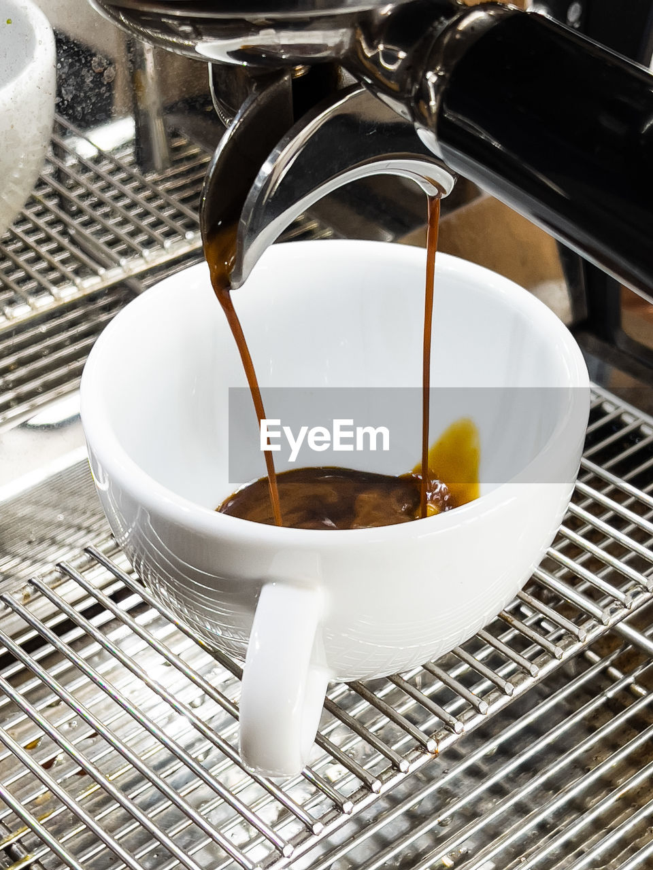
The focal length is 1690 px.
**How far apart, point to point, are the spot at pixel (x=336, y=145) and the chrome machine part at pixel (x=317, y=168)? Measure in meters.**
My estimate is 0.005 m.

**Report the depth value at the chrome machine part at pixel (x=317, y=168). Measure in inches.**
10.9 in from the camera.

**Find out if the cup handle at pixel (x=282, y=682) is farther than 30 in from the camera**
no

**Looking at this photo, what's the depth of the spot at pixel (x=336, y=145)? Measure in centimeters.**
It's 27.5 cm away.

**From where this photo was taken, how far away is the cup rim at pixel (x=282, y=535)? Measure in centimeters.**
Looks like 30.1 cm.

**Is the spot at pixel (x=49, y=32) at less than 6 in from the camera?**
no

